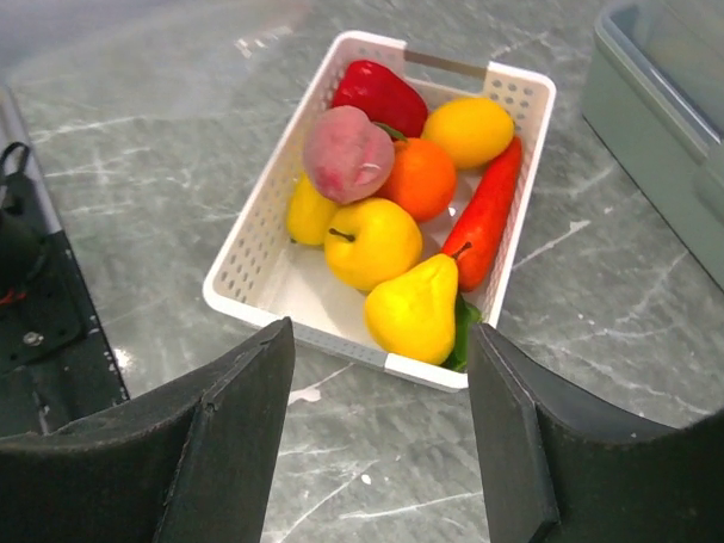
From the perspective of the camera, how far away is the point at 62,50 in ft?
2.02

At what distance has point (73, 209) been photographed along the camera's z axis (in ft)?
1.71

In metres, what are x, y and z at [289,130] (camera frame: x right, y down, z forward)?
(-0.060, -0.118, 0.439)

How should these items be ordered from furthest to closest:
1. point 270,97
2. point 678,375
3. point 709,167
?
point 270,97, point 678,375, point 709,167

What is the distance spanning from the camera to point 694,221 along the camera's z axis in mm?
429

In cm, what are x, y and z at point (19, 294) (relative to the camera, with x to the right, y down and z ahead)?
(-29.6, 1.9, 46.9)

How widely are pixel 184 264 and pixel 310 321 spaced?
13.4 centimetres

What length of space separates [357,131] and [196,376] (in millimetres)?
306

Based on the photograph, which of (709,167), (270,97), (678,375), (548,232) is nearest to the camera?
(709,167)

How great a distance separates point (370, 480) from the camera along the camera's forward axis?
0.40 m

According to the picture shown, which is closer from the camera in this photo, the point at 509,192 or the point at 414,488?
the point at 414,488

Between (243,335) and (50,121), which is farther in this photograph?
(50,121)

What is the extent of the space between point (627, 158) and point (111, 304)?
1.636 ft

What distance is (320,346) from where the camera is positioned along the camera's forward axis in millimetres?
361

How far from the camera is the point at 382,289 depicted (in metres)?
0.39

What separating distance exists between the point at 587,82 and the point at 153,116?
45.1cm

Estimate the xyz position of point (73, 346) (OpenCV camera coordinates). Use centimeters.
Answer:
(-24.4, 6.4, 45.6)

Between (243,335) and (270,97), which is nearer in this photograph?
(243,335)

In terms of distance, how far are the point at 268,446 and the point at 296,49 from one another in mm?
560

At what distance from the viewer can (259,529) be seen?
11.8 cm

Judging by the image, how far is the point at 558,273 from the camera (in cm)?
45.8

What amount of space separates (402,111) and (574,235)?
19.9 centimetres

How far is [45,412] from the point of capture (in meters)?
0.43
